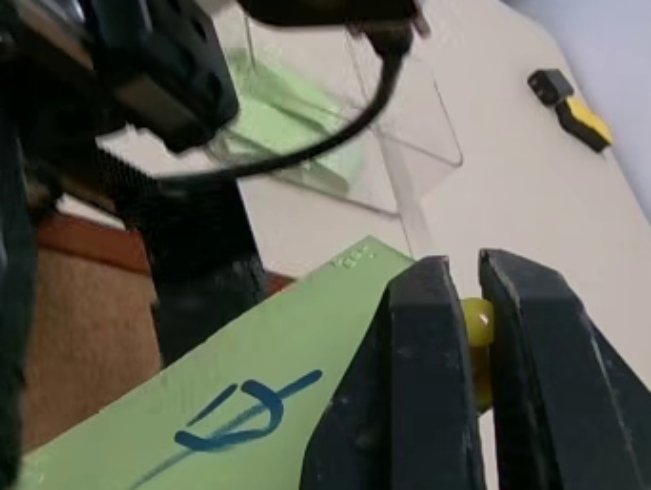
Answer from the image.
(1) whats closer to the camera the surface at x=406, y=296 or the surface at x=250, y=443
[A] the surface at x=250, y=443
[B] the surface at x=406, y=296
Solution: B
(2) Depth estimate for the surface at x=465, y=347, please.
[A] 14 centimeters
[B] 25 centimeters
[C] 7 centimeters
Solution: C
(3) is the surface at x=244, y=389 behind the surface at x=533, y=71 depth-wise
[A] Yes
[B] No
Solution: B
